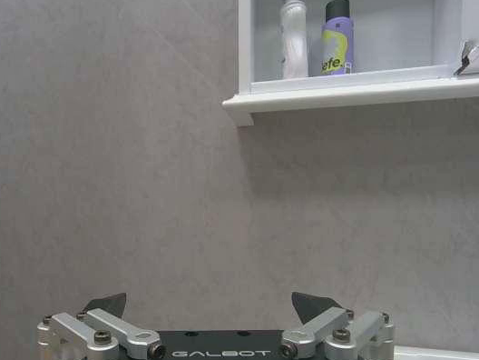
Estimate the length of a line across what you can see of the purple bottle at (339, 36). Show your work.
True size ≈ 4.3 cm
Edge pixels: (322, 36), (353, 36)
Size in the image = 353 - 322 = 31 px
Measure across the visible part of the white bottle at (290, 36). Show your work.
True size ≈ 3.4 cm
Edge pixels: (282, 36), (305, 36)
Size in the image = 305 - 282 = 23 px
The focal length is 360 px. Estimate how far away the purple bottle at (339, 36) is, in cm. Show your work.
Distance = focal length × true size / size in the image = 360 × 4.3 / 31 = 49.9 cm
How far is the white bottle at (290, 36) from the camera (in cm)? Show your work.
Distance = focal length × true size / size in the image = 360 × 3.4 / 23 = 53.2 cm
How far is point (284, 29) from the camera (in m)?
0.529
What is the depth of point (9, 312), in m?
0.779
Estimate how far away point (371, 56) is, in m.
0.555
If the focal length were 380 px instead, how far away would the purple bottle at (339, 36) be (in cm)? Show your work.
Distance = focal length × true size / size in the image = 380 × 4.3 / 31 = 52.7 cm
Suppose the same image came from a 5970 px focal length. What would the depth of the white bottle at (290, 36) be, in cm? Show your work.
Distance = focal length × true size / size in the image = 5970 × 3.4 / 23 = 882.5 cm
